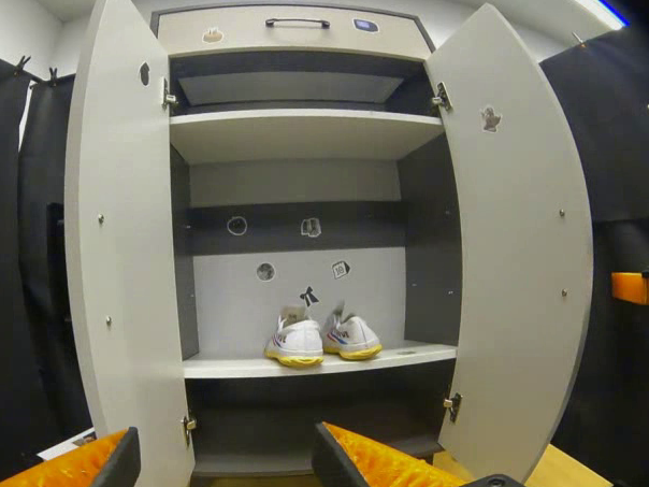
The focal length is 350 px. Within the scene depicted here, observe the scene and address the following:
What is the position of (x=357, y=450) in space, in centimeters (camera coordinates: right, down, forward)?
(1.9, 9.4, 11.7)

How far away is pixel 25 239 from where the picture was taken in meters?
0.739

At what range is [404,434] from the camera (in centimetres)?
55.1

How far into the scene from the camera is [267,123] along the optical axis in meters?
0.534

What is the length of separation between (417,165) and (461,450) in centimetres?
62.6

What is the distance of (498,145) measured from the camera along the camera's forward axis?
1.435 feet

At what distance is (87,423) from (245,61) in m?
1.268

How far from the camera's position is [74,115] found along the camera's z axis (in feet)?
0.676

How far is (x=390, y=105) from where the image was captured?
771 mm

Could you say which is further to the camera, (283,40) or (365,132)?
(365,132)

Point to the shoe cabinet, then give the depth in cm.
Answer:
(301,215), 78.3 cm

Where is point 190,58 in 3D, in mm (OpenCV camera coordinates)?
(-202, -378, 489)

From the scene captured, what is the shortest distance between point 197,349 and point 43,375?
0.610m

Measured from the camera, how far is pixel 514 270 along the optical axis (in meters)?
0.420

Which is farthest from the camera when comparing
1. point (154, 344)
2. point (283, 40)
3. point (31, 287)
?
point (31, 287)

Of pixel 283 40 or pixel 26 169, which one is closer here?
pixel 283 40

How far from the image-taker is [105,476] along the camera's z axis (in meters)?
0.071

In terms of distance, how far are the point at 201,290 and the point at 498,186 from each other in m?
0.647
